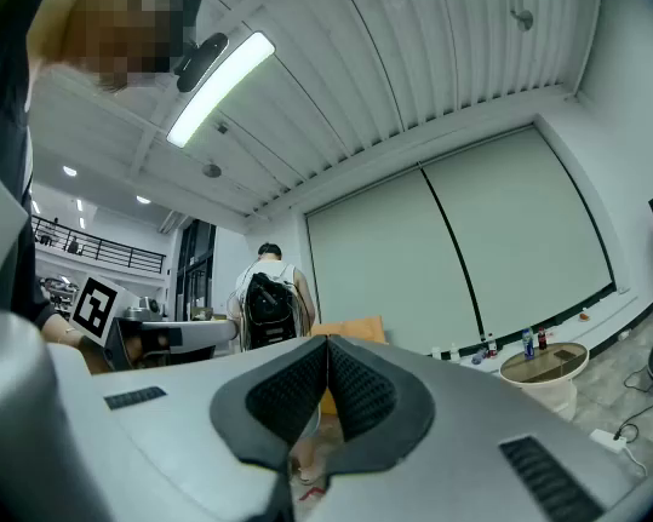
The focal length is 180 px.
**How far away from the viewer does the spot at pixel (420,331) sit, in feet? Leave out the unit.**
5.5

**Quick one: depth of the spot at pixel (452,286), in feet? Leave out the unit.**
5.2

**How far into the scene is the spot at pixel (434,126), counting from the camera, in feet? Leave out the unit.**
5.4

